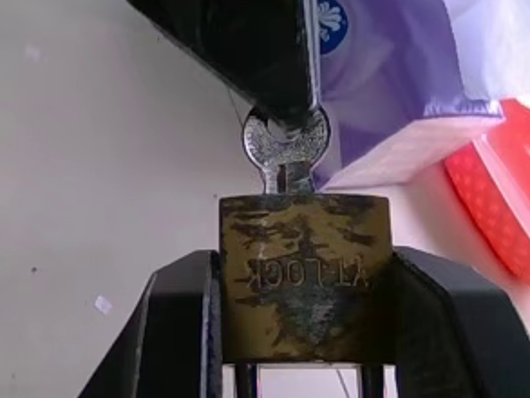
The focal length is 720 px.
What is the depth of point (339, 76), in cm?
29.2
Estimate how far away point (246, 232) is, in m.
0.096
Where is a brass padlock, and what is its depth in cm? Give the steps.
Pixel: (302, 254)
Edges: (305, 194), (305, 360)
Span in pixels = 360 - 194 = 166 px
Actual span ≈ 2.2 cm
Depth = focal length × actual span / span in pixels = 720 × 2.2 / 166 = 9.5 cm
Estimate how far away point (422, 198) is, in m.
0.406
